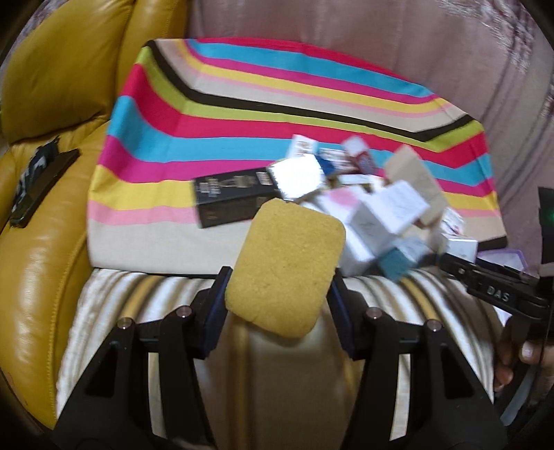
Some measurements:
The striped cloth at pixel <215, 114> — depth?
The depth is 35.2cm.
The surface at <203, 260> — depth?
The depth is 18.8cm.
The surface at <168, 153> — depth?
The depth is 27.7cm.
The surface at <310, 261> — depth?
The depth is 10.0cm.
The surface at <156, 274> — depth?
The depth is 17.3cm.
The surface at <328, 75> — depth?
The depth is 52.0cm.
